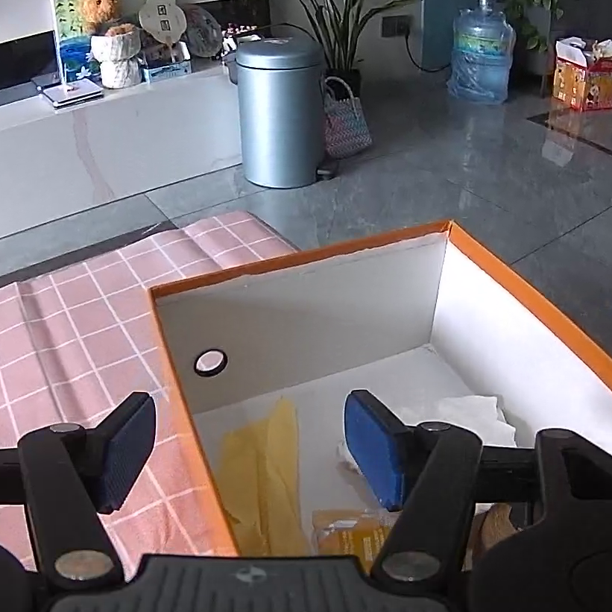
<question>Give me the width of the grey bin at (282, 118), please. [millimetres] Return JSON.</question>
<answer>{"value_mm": 230}</answer>
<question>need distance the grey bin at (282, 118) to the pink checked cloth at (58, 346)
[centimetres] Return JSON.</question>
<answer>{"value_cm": 115.2}</answer>
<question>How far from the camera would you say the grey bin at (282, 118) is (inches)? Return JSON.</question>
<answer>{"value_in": 57.6}</answer>
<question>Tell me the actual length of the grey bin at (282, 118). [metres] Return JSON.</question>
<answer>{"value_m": 0.422}</answer>
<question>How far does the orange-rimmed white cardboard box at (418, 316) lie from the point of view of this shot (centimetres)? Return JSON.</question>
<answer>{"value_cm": 40.6}</answer>
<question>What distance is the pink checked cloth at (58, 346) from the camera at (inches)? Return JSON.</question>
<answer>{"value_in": 17.6}</answer>
